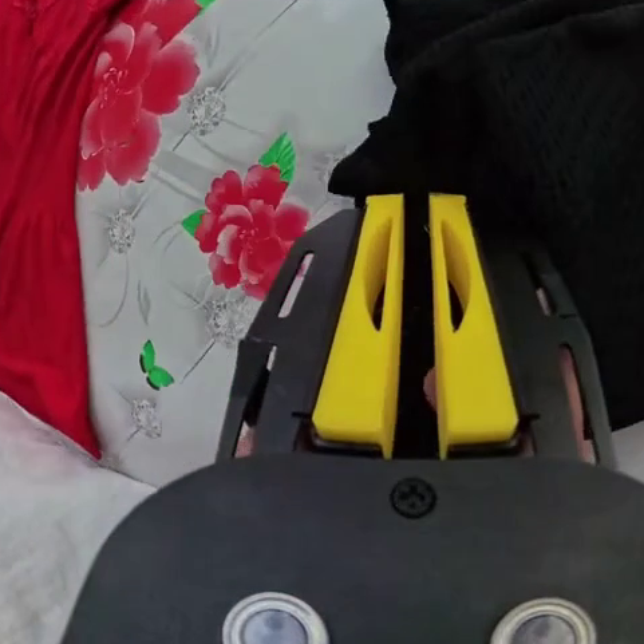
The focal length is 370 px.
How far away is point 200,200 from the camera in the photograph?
0.318m

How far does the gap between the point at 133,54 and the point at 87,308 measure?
29.4cm

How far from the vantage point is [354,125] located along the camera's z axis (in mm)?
249

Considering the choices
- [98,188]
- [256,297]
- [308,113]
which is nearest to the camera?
[308,113]

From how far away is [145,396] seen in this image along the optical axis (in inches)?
15.51

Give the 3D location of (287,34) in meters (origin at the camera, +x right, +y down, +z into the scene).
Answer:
(-0.040, -0.234, 0.254)

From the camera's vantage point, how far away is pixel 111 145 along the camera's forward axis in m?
0.357

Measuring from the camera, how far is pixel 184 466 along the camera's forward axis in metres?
0.397

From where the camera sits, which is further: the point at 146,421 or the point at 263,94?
the point at 146,421

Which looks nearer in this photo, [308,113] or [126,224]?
[308,113]

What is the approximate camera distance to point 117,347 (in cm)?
40.2

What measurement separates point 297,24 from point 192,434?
0.392 meters

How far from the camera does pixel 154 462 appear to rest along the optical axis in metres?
0.414

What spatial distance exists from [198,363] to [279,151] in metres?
0.204

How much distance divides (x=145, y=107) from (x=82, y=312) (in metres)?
0.246

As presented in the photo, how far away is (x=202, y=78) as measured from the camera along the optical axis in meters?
0.294

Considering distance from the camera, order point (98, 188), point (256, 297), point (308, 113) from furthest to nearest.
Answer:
point (98, 188), point (256, 297), point (308, 113)

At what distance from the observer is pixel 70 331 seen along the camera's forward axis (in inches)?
16.48

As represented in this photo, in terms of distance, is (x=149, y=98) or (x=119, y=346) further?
(x=119, y=346)

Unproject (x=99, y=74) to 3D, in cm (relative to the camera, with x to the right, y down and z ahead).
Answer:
(-29.0, -26.9, 35.4)

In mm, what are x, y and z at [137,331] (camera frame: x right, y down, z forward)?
(-193, 19, 383)

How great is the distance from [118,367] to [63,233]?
0.171 meters

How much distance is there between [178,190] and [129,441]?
29.4cm
